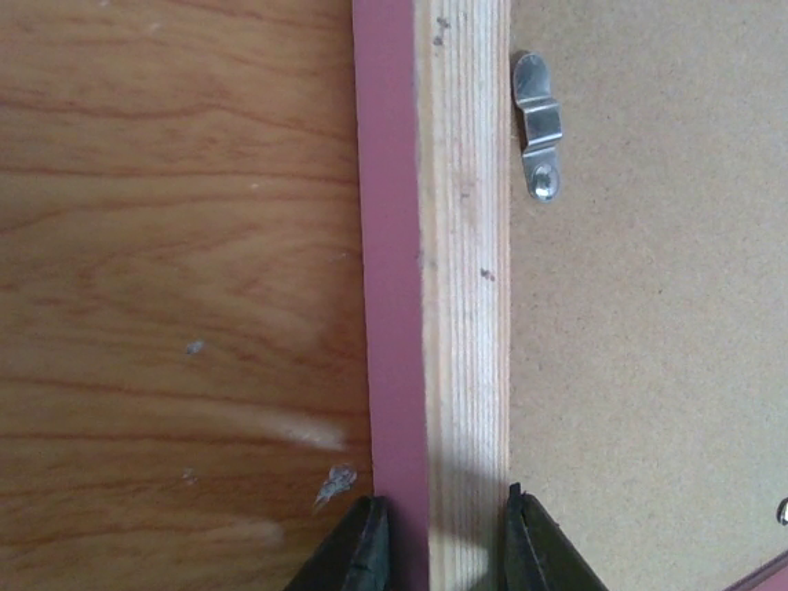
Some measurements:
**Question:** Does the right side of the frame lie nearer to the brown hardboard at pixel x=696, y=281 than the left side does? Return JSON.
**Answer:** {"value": "yes"}

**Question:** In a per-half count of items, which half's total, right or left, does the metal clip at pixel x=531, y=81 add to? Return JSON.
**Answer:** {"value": "right"}

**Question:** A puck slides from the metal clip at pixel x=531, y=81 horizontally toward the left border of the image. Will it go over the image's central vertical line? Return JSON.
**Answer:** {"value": "yes"}

